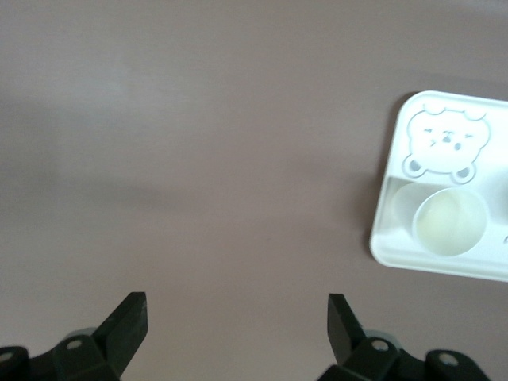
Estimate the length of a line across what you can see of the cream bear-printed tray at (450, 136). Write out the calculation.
True size ≈ 22.4 cm
Opposite edges: (437, 271), (460, 95)
Size in the image = √((460 − 437)² + (271 − 95)²) = 177 px
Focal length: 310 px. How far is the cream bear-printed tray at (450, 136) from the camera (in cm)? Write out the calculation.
Depth = focal length × true size / size in the image = 310 × 22.4 / 177 = 39.2 cm
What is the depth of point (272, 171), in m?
0.39
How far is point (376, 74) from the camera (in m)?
0.36
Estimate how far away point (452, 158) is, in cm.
37.9
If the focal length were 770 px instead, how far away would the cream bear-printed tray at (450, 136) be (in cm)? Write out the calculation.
Depth = focal length × true size / size in the image = 770 × 22.4 / 177 = 97.4 cm
